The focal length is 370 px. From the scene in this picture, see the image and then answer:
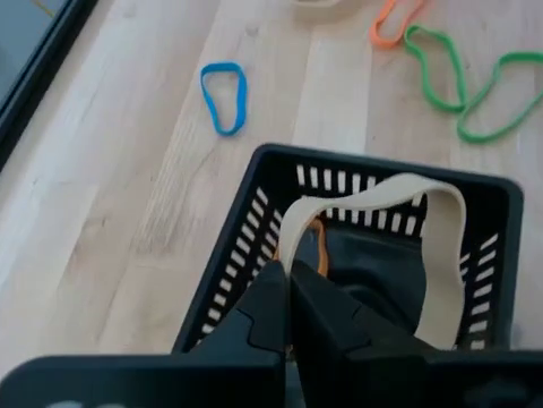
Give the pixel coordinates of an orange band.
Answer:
[321, 252]

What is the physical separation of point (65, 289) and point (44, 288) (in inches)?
0.66

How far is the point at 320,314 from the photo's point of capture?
0.072 metres

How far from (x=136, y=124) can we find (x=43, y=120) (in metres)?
0.101

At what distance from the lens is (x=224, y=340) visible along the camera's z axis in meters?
0.060

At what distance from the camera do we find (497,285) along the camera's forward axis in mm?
130

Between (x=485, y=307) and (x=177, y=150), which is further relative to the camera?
(x=177, y=150)

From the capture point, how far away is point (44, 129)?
0.302 metres

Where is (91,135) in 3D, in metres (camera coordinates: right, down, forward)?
(-0.146, -0.055, 0.285)

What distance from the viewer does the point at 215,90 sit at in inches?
10.90

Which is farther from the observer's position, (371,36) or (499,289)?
(371,36)

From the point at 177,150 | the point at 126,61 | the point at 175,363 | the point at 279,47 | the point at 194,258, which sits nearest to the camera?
the point at 175,363

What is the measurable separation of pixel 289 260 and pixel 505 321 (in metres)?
0.076

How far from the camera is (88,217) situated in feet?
0.806

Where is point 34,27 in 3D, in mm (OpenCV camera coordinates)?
(-1419, -1054, 2091)

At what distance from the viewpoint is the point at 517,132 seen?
0.208 meters

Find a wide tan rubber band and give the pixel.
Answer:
(379, 195)

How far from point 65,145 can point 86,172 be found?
0.140ft

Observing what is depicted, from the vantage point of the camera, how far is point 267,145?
17.5 cm
